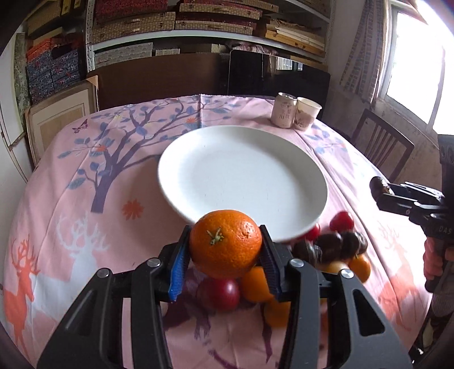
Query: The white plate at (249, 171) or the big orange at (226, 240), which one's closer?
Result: The big orange.
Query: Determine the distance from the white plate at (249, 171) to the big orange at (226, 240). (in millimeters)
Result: 208 mm.
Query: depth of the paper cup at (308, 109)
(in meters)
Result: 0.395 m.
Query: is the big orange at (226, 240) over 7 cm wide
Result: No.
